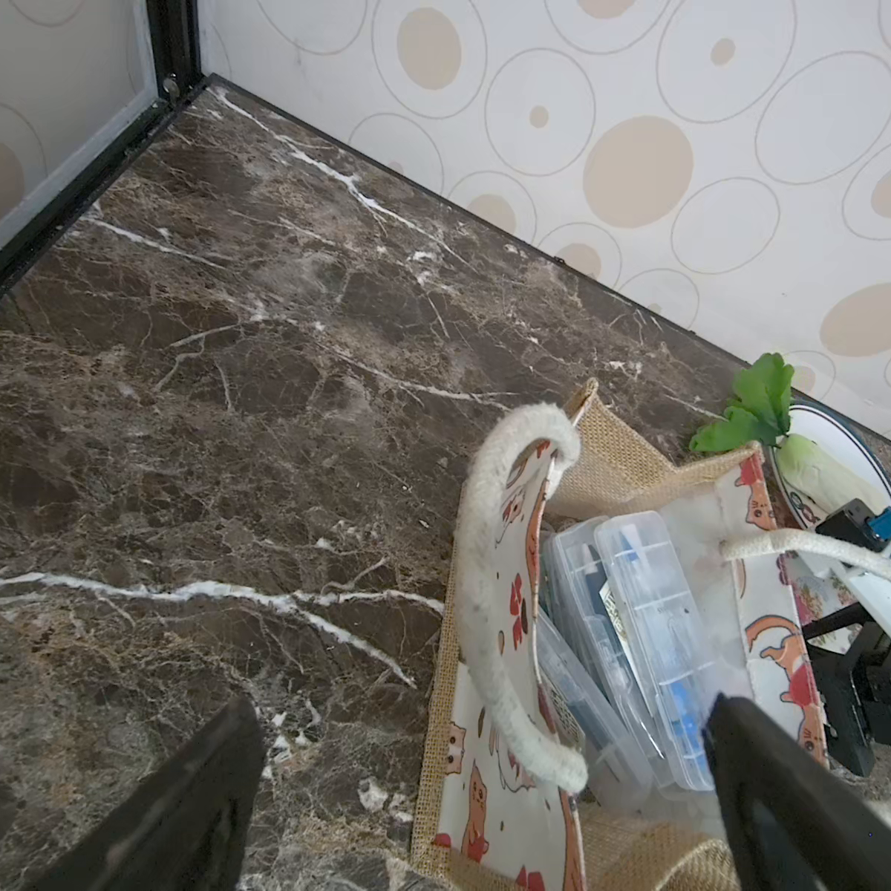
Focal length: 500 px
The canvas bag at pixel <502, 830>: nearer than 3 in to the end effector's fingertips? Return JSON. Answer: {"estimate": false}
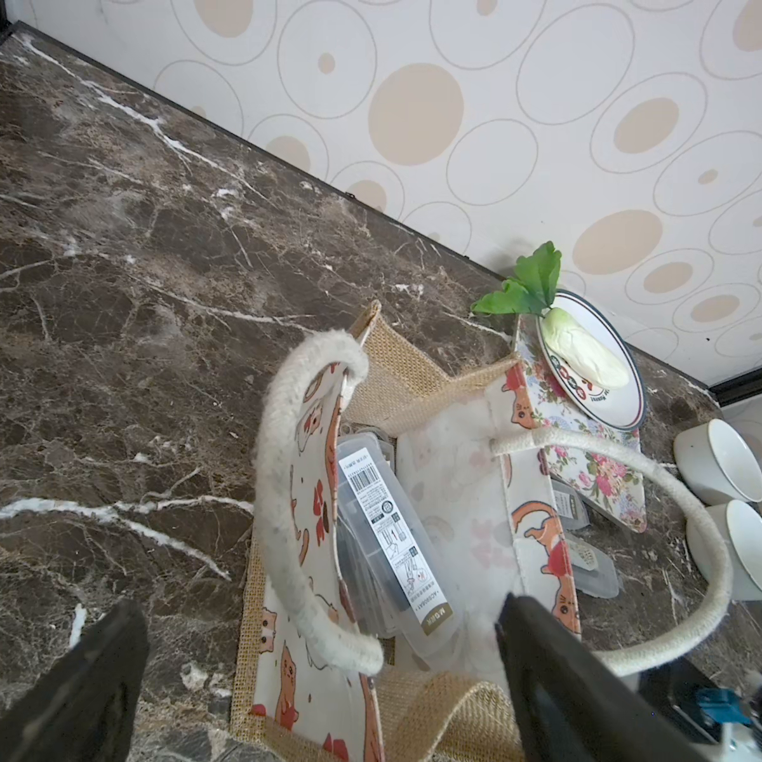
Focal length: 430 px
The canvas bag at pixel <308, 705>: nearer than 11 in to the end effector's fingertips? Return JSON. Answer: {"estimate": true}
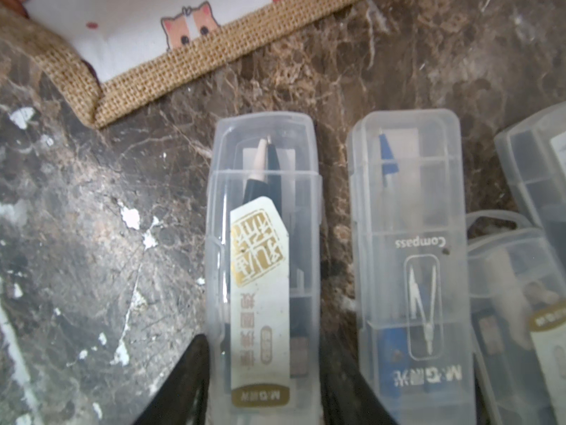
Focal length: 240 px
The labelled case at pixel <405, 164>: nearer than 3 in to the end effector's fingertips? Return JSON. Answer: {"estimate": false}
